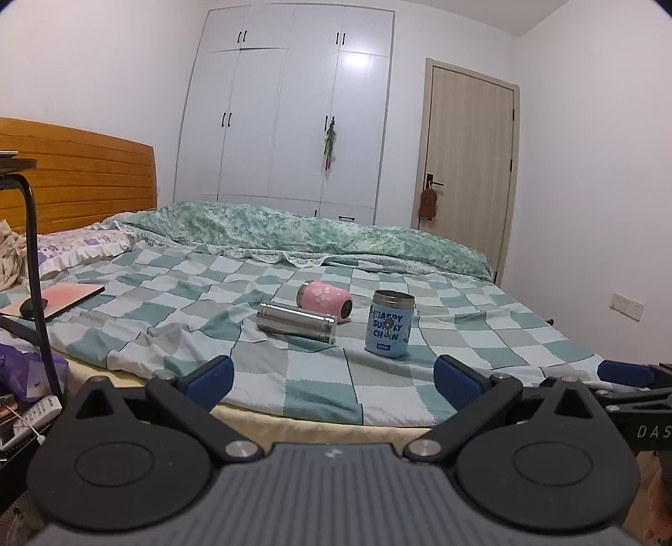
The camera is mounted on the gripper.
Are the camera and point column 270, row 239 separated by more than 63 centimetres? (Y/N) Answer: Y
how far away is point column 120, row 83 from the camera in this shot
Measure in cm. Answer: 134.3 centimetres
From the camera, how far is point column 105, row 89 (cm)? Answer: 122.1 centimetres
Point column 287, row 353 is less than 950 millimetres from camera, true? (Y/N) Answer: Y
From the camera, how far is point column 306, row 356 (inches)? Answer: 20.8 inches
